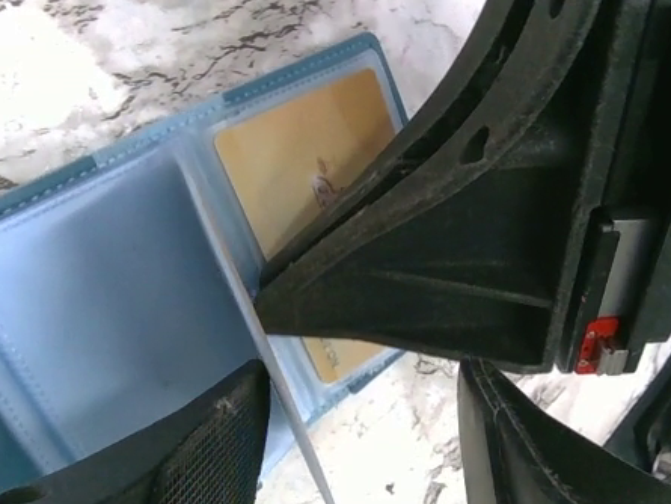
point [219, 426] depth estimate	0.103m
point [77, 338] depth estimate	0.164m
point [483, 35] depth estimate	0.159m
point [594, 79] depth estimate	0.120m
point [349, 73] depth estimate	0.207m
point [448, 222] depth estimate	0.151m
